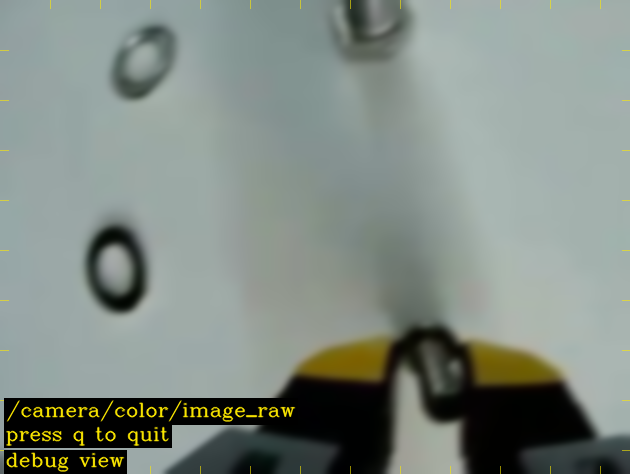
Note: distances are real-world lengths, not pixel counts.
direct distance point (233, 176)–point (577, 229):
5.2 in
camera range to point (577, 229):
5.1 in
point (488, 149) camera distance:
5.3 in
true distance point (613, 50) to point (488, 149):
3.1 in
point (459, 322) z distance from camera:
5.3 in
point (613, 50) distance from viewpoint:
4.9 in
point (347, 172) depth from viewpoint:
5.7 in
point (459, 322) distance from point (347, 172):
2.7 in
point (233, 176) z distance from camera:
6.0 in
